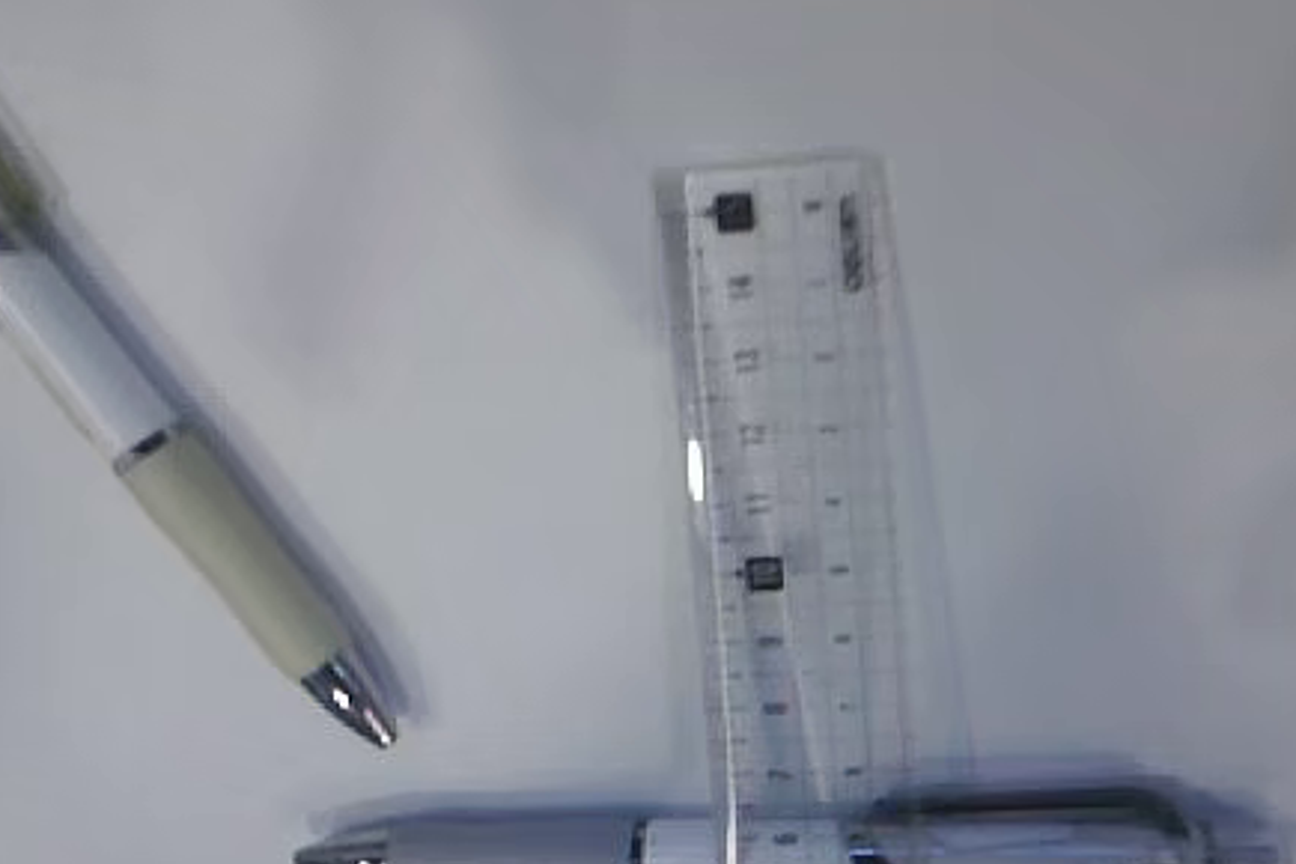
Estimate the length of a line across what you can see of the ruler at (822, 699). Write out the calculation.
Physical size ~ 2.9 cm
Endpoints: (710, 709), (903, 692)
Apparent size = sqrt((903 - 710)**2 + (709 - 692)**2) = 194 px
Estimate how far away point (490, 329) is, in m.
0.206
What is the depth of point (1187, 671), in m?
0.209
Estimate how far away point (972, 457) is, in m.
0.203
